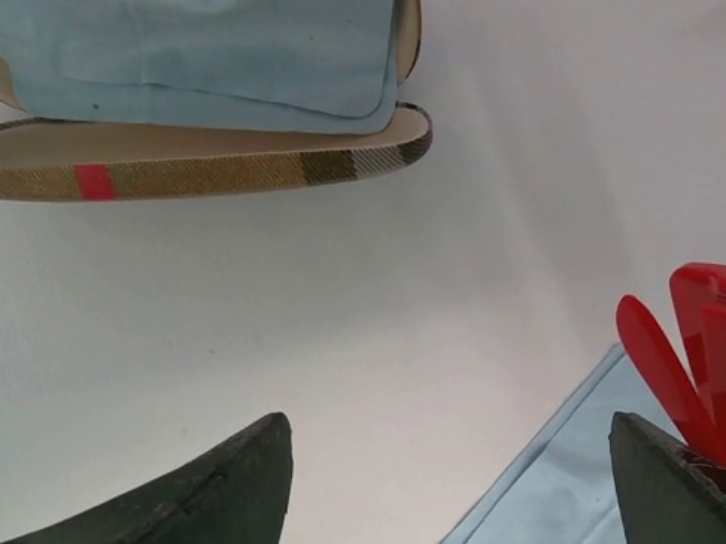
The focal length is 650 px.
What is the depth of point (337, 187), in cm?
25.5
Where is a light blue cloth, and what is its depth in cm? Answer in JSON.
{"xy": [233, 60], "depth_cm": 23.2}
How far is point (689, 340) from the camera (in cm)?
11.1
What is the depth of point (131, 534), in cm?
8.0
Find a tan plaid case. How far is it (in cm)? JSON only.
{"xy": [30, 160], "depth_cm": 19.8}
